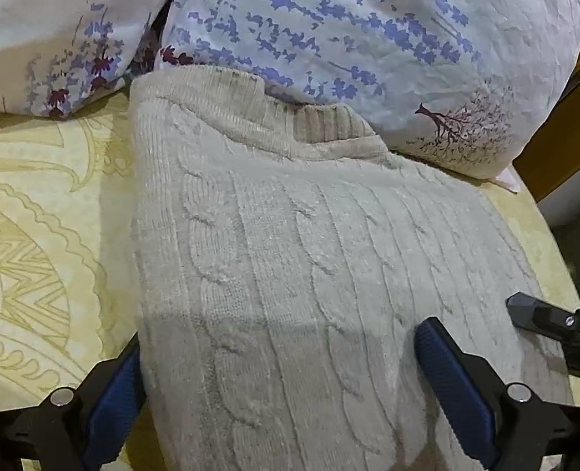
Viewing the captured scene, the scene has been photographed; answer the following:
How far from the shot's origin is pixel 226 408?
0.076m

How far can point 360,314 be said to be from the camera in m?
0.105

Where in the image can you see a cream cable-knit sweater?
(293, 291)

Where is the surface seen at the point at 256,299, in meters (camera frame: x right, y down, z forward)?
(-0.009, 0.017, 0.092)

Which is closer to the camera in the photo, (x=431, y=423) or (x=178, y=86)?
(x=431, y=423)

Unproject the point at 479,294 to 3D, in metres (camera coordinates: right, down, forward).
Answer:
(0.092, 0.029, 0.147)

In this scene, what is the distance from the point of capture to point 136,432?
9.5 cm

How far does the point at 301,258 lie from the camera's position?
10.6cm

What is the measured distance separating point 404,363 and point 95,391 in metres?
0.094

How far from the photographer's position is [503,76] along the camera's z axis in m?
0.191

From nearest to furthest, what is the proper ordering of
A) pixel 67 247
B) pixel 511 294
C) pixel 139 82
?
1. pixel 67 247
2. pixel 139 82
3. pixel 511 294

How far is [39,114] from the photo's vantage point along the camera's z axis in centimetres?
13.0

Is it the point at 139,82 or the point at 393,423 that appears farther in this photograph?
the point at 139,82

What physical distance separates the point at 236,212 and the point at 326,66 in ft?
0.329

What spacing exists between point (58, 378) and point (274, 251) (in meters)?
0.088

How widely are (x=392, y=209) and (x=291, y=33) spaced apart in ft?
0.309

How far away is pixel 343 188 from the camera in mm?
139

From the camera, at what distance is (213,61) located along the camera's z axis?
0.474ft
